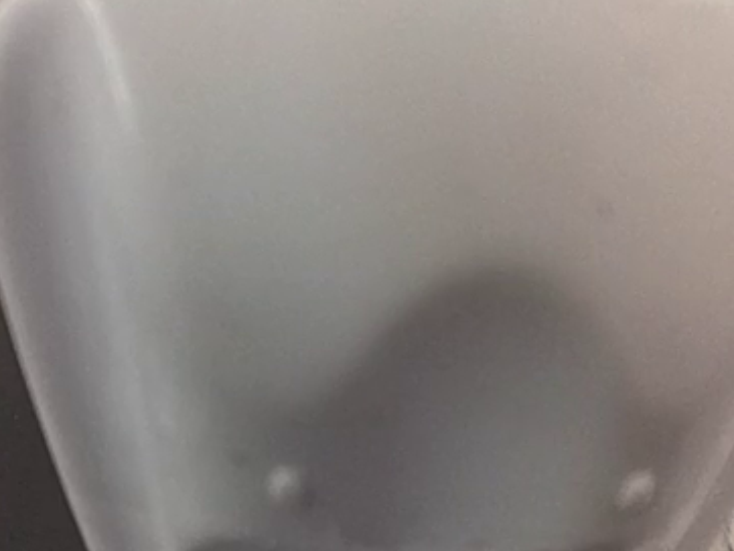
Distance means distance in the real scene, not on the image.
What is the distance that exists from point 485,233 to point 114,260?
0.073ft

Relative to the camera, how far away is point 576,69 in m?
0.04

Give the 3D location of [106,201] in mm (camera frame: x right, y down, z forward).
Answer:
(-15, -5, 39)

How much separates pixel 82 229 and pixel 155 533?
24 millimetres

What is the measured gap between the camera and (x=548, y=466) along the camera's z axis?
0.154 ft

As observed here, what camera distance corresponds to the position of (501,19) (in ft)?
0.12

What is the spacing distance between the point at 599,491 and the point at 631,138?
26 millimetres

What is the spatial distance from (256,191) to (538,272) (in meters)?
0.02

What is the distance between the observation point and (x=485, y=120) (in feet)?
0.12

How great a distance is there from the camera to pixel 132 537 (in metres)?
0.05

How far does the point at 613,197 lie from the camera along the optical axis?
0.04 m

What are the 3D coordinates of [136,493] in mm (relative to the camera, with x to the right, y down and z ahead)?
(-17, 16, 48)

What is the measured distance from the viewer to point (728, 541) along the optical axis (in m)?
0.29

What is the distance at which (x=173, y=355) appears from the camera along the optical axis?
43 mm

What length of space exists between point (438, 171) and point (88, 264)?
0.02 m

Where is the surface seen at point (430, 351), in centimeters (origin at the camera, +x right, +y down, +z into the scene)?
(0.4, 0.5, 4.3)

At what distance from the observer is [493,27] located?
0.116ft

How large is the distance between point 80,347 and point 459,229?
2.5cm
